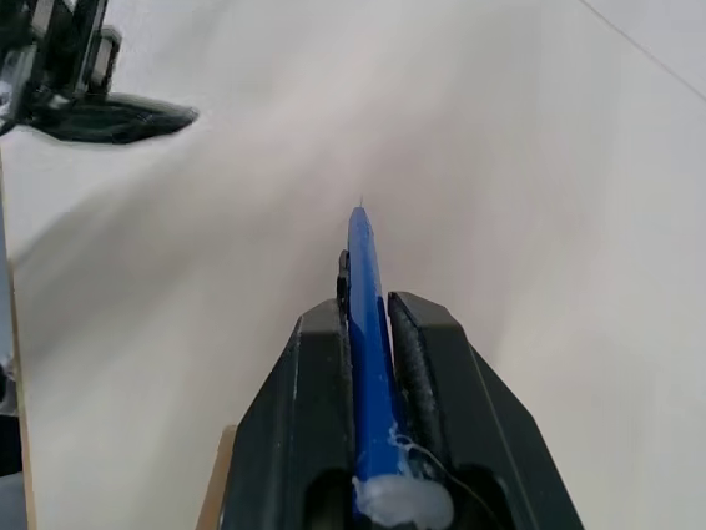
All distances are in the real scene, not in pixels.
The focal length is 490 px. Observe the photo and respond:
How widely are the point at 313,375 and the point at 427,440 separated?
0.017 meters

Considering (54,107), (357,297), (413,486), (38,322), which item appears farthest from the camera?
(38,322)

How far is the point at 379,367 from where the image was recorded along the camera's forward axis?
7.0 cm

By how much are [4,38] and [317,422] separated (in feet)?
0.671

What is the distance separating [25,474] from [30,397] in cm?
4.5

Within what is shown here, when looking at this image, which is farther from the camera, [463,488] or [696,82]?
[696,82]

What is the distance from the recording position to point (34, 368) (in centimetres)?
27.6

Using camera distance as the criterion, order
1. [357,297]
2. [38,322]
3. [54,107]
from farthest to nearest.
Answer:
[38,322] > [54,107] > [357,297]

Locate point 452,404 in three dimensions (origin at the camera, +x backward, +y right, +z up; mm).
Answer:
(-63, 13, -18)

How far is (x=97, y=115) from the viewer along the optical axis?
8.28 inches

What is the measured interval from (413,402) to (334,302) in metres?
0.028

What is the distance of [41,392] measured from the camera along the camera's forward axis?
0.877ft

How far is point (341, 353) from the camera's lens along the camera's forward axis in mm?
71

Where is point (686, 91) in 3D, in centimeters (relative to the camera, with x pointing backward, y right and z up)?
(-23.9, 16.2, 8.4)

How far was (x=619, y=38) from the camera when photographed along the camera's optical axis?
26.3 cm

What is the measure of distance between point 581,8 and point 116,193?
0.990ft

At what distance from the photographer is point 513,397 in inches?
2.63

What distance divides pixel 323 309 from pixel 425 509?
0.120 ft

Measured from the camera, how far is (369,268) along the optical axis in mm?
98

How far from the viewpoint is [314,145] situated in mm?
288

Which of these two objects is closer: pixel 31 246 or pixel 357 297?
pixel 357 297

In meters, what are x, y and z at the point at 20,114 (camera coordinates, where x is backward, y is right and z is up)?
(-0.199, -0.137, 0.062)
